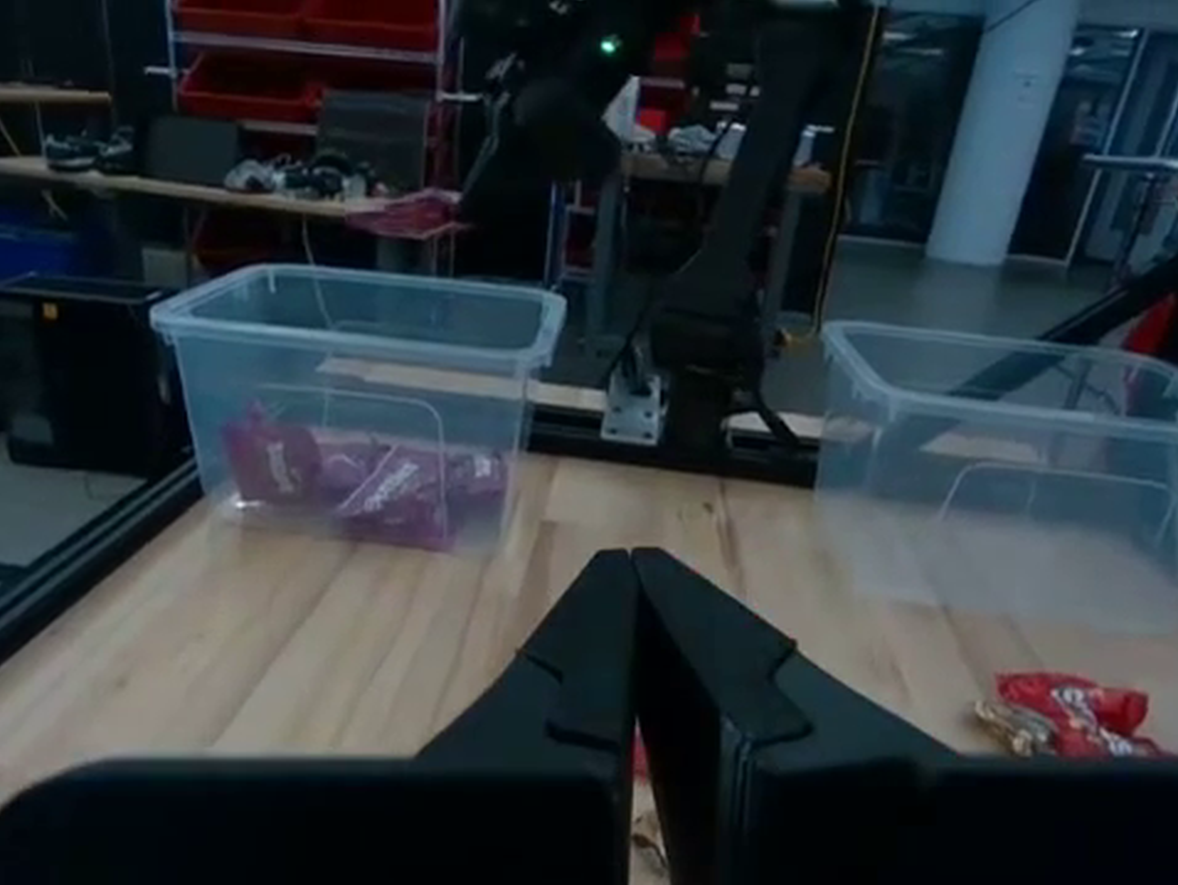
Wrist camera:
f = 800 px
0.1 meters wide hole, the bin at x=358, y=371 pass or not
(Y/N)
N
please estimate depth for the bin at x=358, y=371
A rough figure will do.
About 0.49 meters
